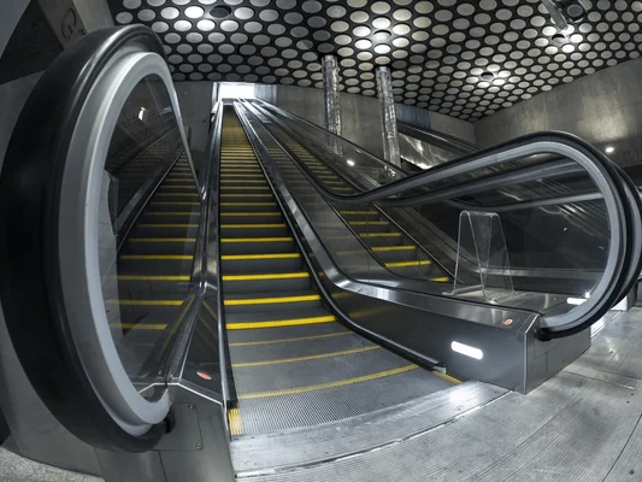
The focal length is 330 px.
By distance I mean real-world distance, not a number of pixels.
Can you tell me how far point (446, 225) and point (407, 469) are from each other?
1.95 meters

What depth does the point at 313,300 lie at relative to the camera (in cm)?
341

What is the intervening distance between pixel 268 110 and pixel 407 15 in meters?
4.43

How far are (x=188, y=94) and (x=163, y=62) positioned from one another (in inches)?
493

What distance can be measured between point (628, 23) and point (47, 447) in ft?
41.8

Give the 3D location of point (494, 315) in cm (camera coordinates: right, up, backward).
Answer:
(102, -43, -195)

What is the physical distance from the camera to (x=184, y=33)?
28.3 ft

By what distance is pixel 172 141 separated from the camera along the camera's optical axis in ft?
6.45

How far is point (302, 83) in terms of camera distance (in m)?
12.0

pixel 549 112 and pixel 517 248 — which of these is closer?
pixel 517 248

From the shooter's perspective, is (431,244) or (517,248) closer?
(517,248)

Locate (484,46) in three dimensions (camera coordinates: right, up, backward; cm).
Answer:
(465, 552, -947)

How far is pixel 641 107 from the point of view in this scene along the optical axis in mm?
9799

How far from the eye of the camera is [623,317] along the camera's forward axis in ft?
9.81

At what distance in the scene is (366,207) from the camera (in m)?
3.60

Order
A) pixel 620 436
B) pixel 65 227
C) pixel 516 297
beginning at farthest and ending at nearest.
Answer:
pixel 516 297 > pixel 620 436 > pixel 65 227

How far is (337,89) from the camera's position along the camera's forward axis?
9.75 m

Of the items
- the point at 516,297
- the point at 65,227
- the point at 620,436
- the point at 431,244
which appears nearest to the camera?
the point at 65,227

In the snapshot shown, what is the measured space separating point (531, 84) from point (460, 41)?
167 inches

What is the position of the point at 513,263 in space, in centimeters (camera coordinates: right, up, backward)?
(144, -17, -249)

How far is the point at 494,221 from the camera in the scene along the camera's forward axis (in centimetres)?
253

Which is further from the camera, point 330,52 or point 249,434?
point 330,52

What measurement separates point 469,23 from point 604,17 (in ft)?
10.6
